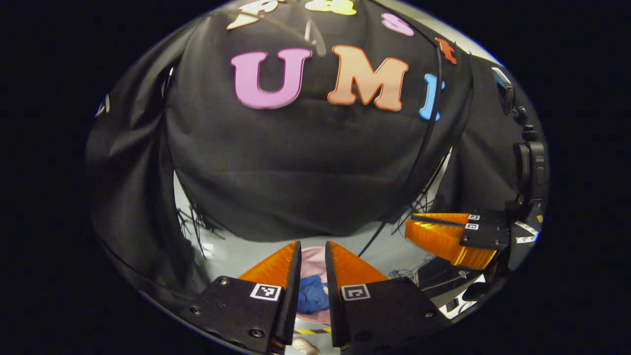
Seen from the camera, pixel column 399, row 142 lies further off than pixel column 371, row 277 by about 58 centimeters.
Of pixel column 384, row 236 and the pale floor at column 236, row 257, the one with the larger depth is pixel column 384, row 236.
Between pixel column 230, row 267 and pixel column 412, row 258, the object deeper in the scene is pixel column 412, row 258.
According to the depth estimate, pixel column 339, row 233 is 98 centimeters from the camera.
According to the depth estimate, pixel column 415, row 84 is 48 centimeters from the camera.
